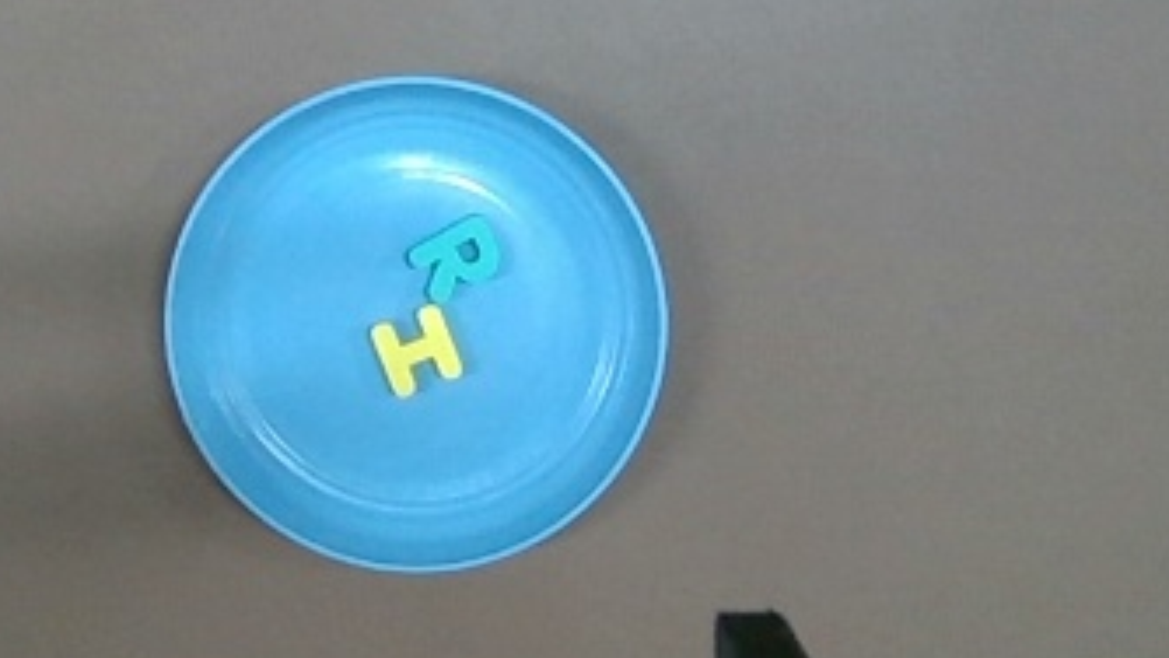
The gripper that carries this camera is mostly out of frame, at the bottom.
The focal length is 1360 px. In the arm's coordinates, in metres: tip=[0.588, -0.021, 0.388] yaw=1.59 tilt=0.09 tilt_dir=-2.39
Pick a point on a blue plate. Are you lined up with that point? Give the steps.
Blue plate: pixel (418, 327)
Going straight down, the gripper lands at: (433, 245)
Gap right in the picture ≈ -0.007 m
Gap up in the picture ≈ -0.034 m
Picture right, in the arm's axes = (cos(yaw), sin(yaw)) = (cos(1.59), sin(1.59)) = (-0.019, 1.000)
Picture up, in the arm's axes = (-sin(yaw), cos(yaw)) = (-1.000, -0.019)
Move = gap right × picture right + gap up × picture up = -0.007 × (-0.019, 1.000) + (-0.034) × (-1.000, -0.019) = (0.034, -0.006) m
Target = tip + move = (0.588, -0.021) + (0.034, -0.006) = (0.622, -0.027) m
Length of the move = √(0.034² + (-0.006)²) = 0.035 m
Lined up (within 0.02 m)? 0.035 ≥ 0.02, so no
